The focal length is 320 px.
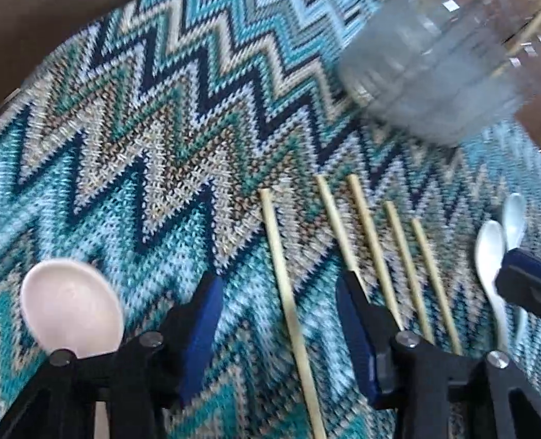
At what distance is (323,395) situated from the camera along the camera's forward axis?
15.6 centimetres

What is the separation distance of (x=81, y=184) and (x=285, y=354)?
13.8cm

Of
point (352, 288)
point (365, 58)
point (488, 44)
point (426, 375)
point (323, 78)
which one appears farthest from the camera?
point (323, 78)

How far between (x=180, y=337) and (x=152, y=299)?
0.218 ft

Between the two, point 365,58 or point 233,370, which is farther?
point 365,58

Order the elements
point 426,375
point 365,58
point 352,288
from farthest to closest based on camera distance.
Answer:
point 365,58 > point 352,288 > point 426,375

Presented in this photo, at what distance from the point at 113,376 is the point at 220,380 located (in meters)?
0.090

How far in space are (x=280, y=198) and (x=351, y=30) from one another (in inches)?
7.99

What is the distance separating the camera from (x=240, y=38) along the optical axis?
0.208 meters

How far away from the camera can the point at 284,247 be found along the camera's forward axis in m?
0.175

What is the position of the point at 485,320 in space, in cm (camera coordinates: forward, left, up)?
(21.4, -18.0, -8.9)

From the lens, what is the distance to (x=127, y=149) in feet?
0.517

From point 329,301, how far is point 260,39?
192mm

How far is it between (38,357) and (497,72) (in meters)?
0.317

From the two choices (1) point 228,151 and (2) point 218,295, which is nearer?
(2) point 218,295

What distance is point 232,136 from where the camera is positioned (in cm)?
18.2

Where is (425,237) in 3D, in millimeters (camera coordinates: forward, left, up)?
(212, -113, -14)

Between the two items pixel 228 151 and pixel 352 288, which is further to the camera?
pixel 228 151

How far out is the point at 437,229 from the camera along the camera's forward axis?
221mm

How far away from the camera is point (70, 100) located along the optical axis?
0.149 metres

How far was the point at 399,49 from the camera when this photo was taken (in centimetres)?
17.0

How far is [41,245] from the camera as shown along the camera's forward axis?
0.419 ft

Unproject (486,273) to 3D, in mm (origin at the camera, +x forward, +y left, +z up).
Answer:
(221, -182, -49)
